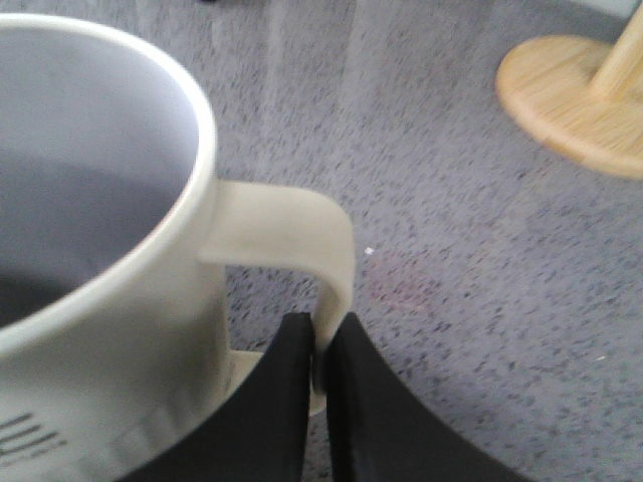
Q1. depth of point 568,188
A1. Approx. 10.8 inches

Q2. depth of point 284,190
A2. Approx. 3.3 inches

Q3. depth of point 309,289
A3. Approx. 8.3 inches

Q4. depth of point 428,288
A4. Approx. 8.7 inches

Q5. depth of point 83,370
A5. Approx. 2.8 inches

